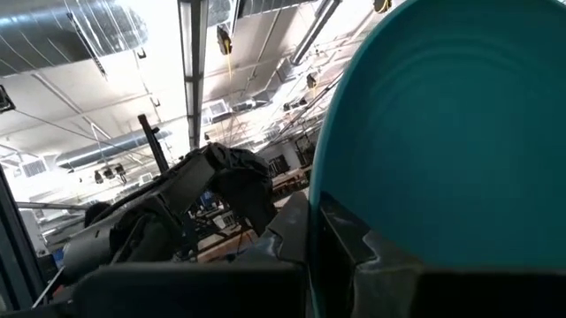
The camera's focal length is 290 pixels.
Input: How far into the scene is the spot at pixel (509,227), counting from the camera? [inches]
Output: 6.0
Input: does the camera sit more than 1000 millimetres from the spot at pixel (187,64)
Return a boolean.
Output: true
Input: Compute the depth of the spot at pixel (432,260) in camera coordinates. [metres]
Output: 0.146
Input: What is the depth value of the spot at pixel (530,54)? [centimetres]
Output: 14.5
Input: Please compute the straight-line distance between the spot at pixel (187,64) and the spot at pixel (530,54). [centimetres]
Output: 280.1
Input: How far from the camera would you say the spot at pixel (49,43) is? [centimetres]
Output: 209.3
